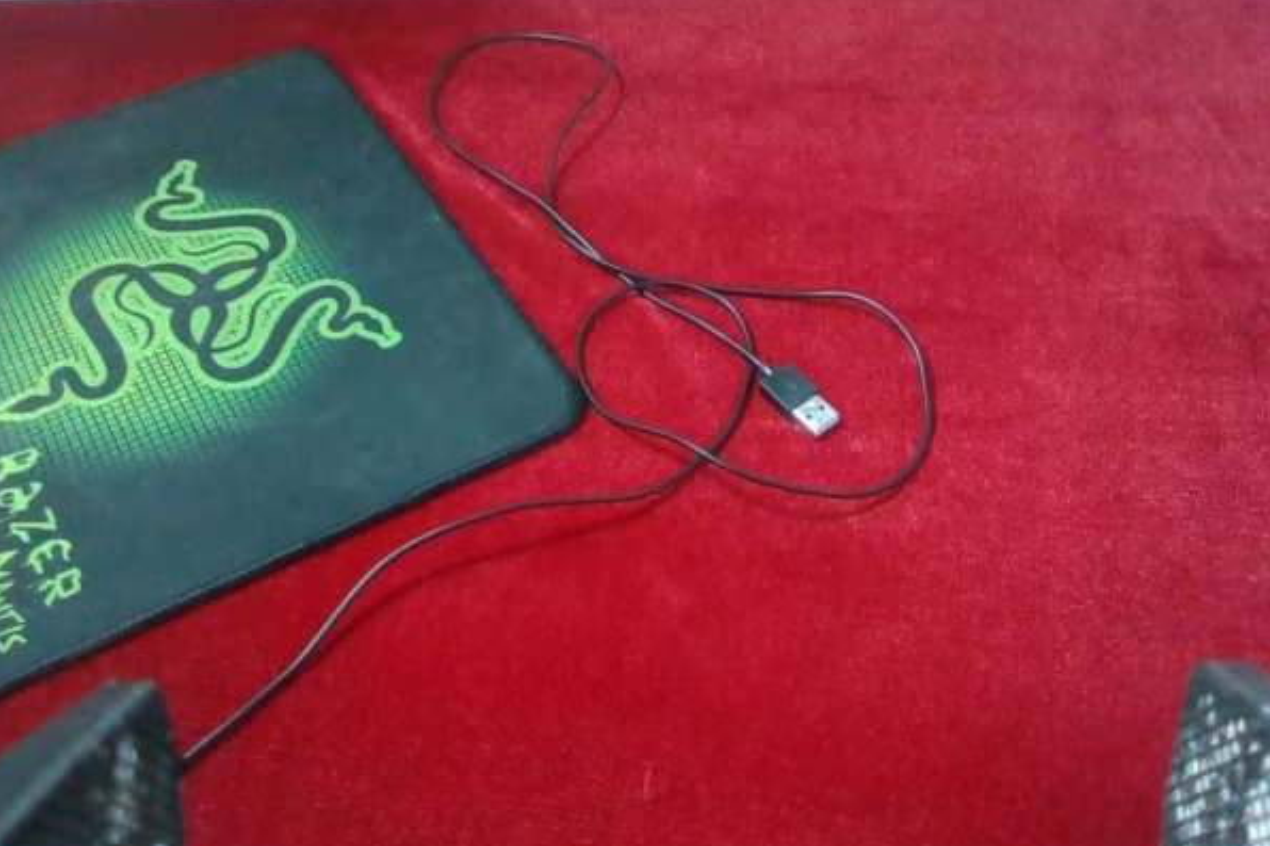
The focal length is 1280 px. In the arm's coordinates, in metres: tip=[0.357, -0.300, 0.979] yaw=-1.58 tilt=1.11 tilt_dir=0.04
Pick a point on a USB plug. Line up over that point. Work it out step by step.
USB plug: pixel (810, 403)
Where the gripper would land: below the image
Gap right in the image: about 0.039 m
Gap up in the image: about 0.256 m
Image right, in the arm's axes = (cos(yaw), sin(yaw)) = (cos(-1.58), sin(-1.58)) = (-0.009, -1.000)
Image up, in the arm's axes = (-sin(yaw), cos(yaw)) = (1.000, -0.009)
Move = gap right * image right + gap up * image up = 0.039 * (-0.009, -1.000) + 0.256 * (1.000, -0.009) = (0.256, -0.041) m
Goal = tip + move = (0.357, -0.300) + (0.256, -0.041) = (0.613, -0.341) m
Length of the move = sqrt(0.256^2 + (-0.041)^2) = 0.259 m
Lined up before the move (within 0.02 m)? 0.259 >= 0.02, so no
